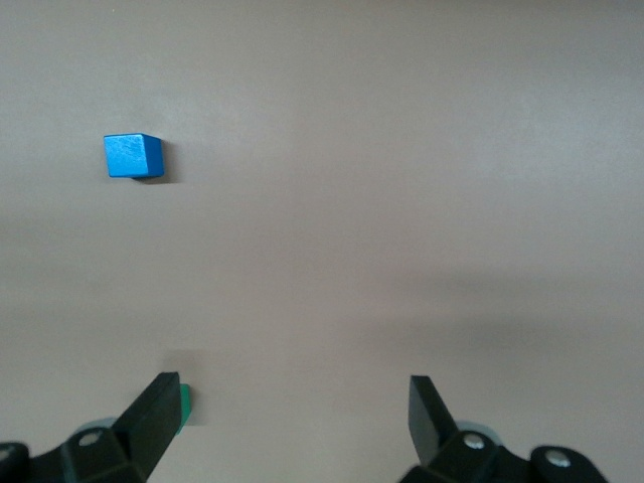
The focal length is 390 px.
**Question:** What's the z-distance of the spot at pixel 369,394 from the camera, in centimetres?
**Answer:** 56.8 cm

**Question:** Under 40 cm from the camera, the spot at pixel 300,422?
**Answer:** No

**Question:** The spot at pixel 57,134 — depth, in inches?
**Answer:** 19.9 in

